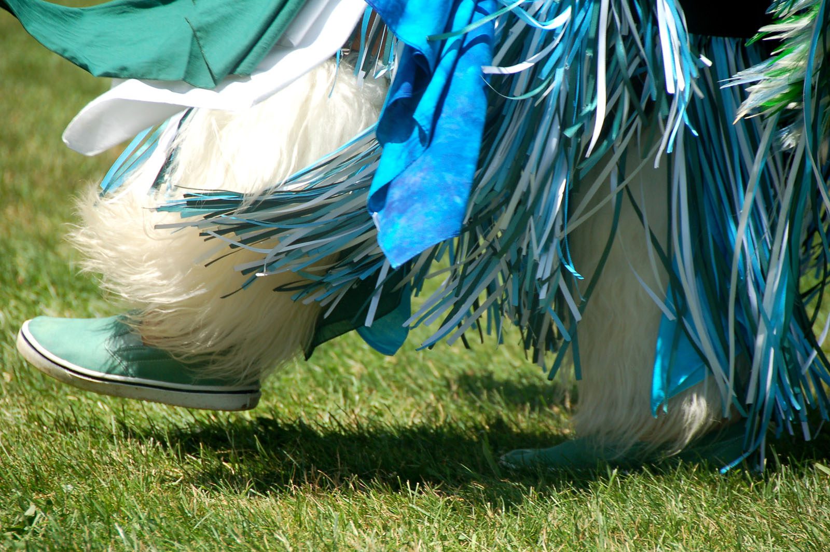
Give me the depth of point x=600, y=419. Measure in meters. Return JSON.
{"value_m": 1.46}

How far is the teal sneaker located at x=124, y=364 from where the picture was taken (meters)? Return JSON.
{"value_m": 1.47}

Report the point-to-point distance between the teal sneaker located at x=124, y=364 and the sneaker white sole located at x=130, y=387. Measure in meters. Return JSON.
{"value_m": 0.03}

Depth of the sneaker white sole from the viewer (meters)? Return JSON.
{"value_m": 1.47}

In this image, is the white fur leg wrap located at x=187, y=256 over 2 m away from the camera? Return JSON.
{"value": false}

Please report the distance between the lens and point x=230, y=375. Measure in meters. Return JSON.
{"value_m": 1.46}

How far is point x=217, y=97 from where the picture was taken (meters)? Return JSON.
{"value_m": 1.30}

